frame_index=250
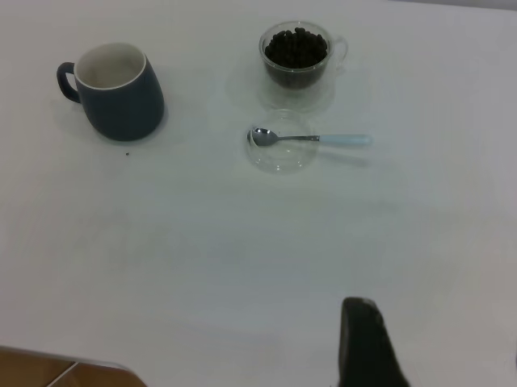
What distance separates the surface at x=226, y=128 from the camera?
0.611 meters
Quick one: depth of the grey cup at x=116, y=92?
0.535 meters
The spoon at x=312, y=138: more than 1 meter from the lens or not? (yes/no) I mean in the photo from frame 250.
no
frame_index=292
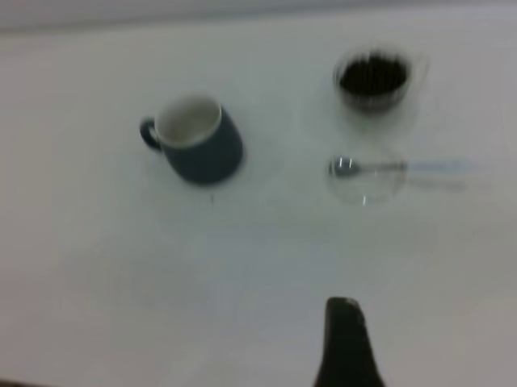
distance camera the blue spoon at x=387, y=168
0.563 meters
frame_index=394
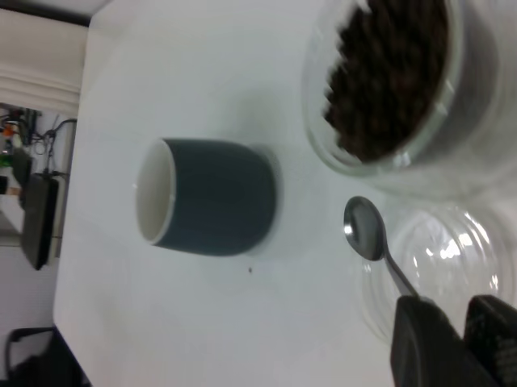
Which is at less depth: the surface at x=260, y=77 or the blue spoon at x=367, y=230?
the blue spoon at x=367, y=230
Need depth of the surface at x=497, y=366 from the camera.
0.112 meters
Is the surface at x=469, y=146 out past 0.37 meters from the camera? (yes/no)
no
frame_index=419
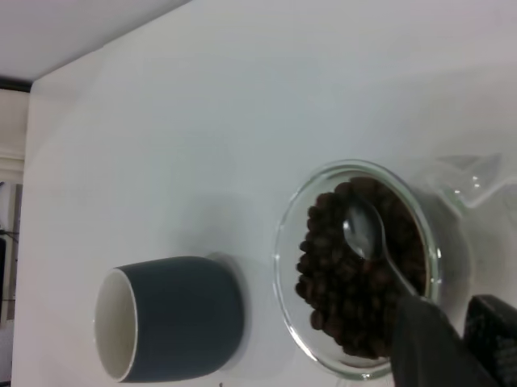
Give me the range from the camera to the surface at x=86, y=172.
0.667 meters
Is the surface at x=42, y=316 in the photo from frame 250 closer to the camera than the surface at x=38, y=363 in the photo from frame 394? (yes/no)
yes
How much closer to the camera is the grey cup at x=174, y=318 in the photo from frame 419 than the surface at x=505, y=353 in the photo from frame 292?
0.104 meters
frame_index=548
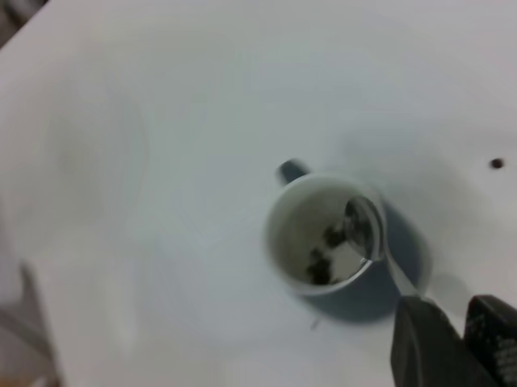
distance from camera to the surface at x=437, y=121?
0.391 meters
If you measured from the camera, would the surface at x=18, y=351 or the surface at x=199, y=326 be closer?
the surface at x=199, y=326
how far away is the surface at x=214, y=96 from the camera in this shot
0.525 meters
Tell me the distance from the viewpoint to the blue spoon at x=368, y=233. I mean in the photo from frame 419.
0.198 meters
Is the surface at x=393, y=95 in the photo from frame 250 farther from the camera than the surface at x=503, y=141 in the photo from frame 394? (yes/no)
yes
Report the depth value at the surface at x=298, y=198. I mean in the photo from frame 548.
0.327 meters
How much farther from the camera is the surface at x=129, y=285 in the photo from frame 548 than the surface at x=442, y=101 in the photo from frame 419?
0.228 meters
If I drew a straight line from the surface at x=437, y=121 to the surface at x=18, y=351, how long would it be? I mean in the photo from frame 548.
0.476 meters
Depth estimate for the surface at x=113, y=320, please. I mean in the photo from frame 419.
0.379 meters
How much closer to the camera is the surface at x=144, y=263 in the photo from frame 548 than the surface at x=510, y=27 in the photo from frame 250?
0.198 meters
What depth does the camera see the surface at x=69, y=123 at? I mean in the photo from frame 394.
1.416 meters
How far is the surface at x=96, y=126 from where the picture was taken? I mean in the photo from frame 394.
0.849 meters
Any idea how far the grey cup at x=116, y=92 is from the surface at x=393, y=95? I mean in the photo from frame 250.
0.339 meters
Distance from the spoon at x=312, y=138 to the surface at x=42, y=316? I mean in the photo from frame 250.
0.354 meters
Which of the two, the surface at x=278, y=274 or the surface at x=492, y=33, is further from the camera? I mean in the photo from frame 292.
the surface at x=492, y=33
